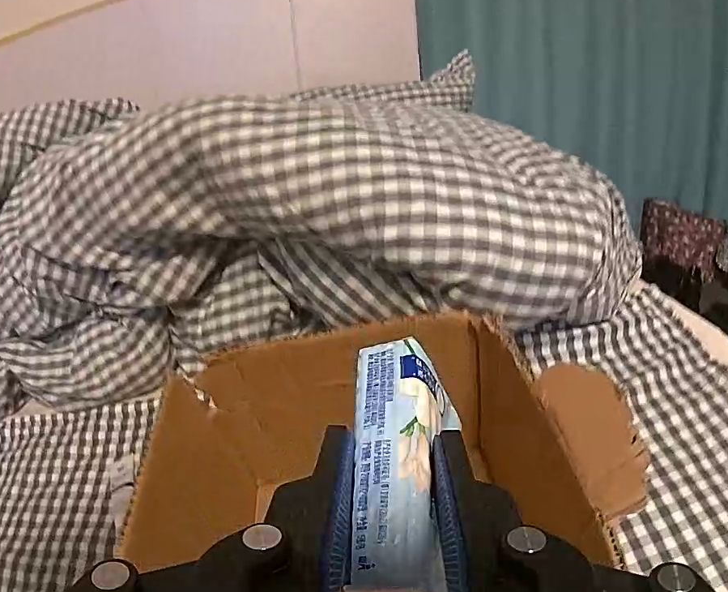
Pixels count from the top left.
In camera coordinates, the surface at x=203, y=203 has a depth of 48 cm.
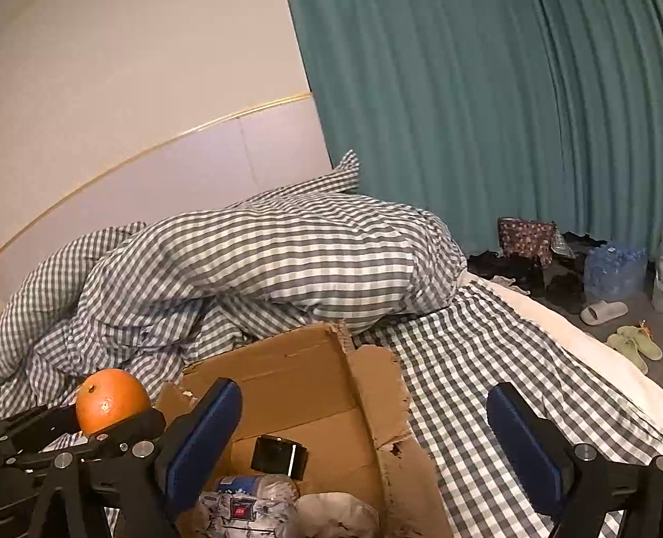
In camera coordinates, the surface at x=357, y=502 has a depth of 26 cm.
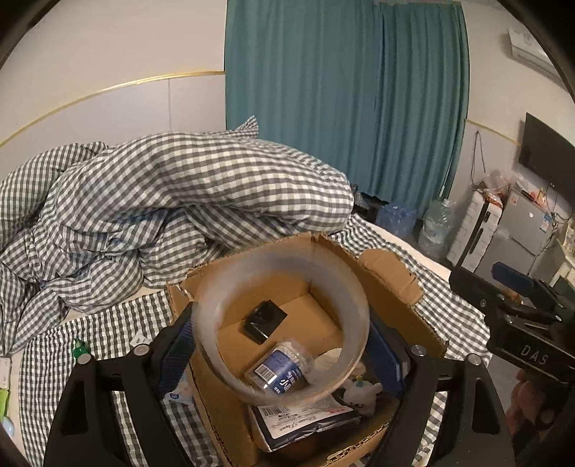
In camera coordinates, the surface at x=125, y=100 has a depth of 75 cm.
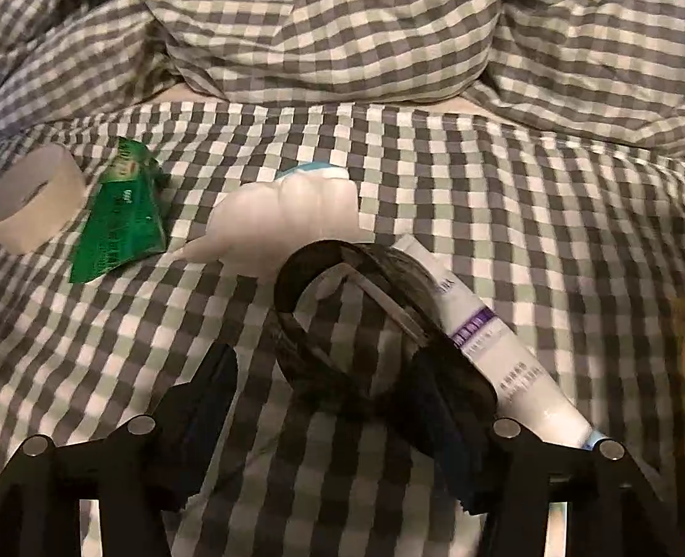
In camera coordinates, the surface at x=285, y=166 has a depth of 20 cm.
